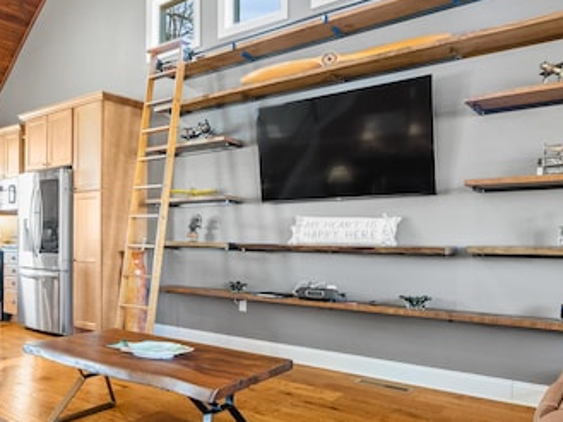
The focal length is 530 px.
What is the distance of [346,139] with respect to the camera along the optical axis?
4.03 m

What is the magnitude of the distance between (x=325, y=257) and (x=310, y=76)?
136 centimetres

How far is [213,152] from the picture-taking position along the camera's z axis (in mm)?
4806

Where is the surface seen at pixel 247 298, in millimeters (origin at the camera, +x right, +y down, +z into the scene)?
(-283, 689, 4138)

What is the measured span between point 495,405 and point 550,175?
1394mm

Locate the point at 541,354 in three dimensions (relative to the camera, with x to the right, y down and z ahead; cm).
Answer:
(152, 87, 342)

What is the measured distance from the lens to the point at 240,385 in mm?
2095

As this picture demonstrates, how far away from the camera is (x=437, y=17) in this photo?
12.7ft

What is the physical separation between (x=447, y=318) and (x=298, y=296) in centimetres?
105

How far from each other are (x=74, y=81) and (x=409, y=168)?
4157 millimetres

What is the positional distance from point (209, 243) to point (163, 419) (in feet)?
6.14

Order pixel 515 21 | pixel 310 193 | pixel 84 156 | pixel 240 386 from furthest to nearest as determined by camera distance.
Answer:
1. pixel 84 156
2. pixel 310 193
3. pixel 515 21
4. pixel 240 386

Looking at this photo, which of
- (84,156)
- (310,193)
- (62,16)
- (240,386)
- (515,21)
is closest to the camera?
(240,386)

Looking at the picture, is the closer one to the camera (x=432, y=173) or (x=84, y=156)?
(x=432, y=173)

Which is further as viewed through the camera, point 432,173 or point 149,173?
point 149,173

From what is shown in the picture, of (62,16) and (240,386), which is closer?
(240,386)

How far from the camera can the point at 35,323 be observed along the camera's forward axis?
17.0 ft

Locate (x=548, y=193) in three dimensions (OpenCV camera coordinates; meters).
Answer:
(1.54, -0.09, 3.45)

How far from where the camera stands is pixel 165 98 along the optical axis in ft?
17.0

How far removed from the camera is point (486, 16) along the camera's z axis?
3704mm

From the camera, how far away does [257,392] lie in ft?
11.1

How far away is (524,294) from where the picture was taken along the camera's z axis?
349 cm

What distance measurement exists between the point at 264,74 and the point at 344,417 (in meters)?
2.59
